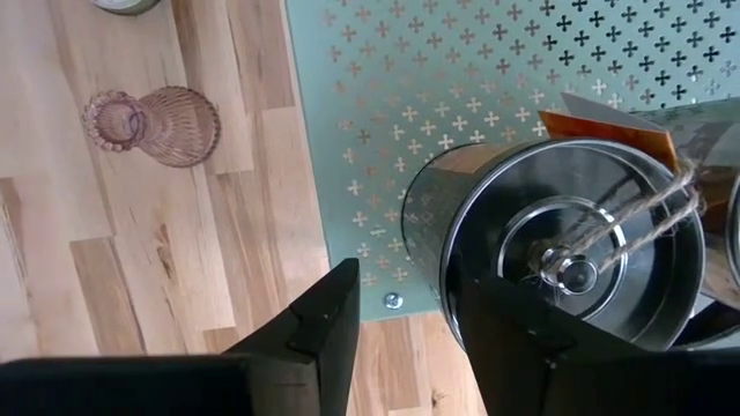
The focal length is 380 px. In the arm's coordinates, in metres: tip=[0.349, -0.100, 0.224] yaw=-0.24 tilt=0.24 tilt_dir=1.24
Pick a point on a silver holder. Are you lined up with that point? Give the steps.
Silver holder: pixel (567, 254)
Spot straight below the gripper: (390, 227)
Offset right in the picture ≈ 0.043 m
Offset up in the picture ≈ 0.008 m (measured parallel to the ground, though from here the point appears below the landing spot)
Picture right, in the arm's axes = (cos(yaw), sin(yaw)) = (cos(-0.24), sin(-0.24)) = (0.971, -0.238)
Picture up, in the arm's axes = (-sin(yaw), cos(yaw)) = (0.238, 0.971)
Move = offset right * picture right + offset up * picture up = 0.043 * (0.971, -0.238) + 0.008 * (0.238, 0.971) = (0.044, -0.002) m
Target = tip + move = (0.349, -0.100) + (0.044, -0.002) = (0.393, -0.102) m
Length of the move = sqrt(0.044^2 + (-0.002)^2) = 0.044 m
Lined up (within 0.02 m)? 0.044 >= 0.02, so no
